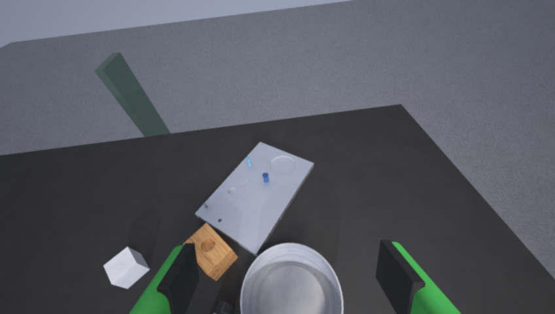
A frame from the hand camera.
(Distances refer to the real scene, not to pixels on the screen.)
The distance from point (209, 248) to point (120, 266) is 13.1 cm.
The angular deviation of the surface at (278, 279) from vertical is 90 degrees.
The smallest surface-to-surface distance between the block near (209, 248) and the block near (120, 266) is 7.0 cm.
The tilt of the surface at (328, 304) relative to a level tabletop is 67 degrees.
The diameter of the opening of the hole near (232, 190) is 1.6 cm.
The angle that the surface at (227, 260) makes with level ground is 90 degrees.
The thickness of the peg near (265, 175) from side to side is 1.2 cm.
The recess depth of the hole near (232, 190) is 0.6 cm.
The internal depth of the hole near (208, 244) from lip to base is 0.6 cm.
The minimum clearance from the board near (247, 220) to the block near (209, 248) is 0.6 cm.
